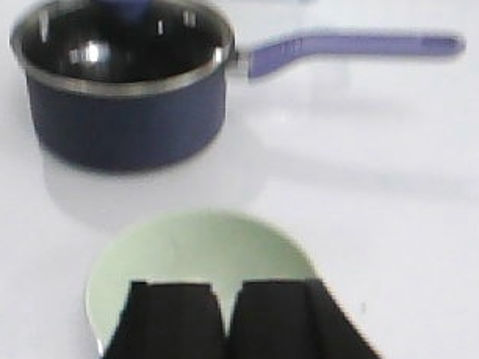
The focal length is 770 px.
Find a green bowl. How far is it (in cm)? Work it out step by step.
Location: (226, 250)
Opposite edges: (87, 291), (302, 251)
Size in the image = sqrt((302 - 87)^2 + (291 - 251)^2) = 219 px
Real size: about 13.0 cm
Depth = focal length * real size / size in the image = 770 * 13.0 / 219 = 45.7 cm
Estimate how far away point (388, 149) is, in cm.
64.1
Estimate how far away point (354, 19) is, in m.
0.825
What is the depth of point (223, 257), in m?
0.492
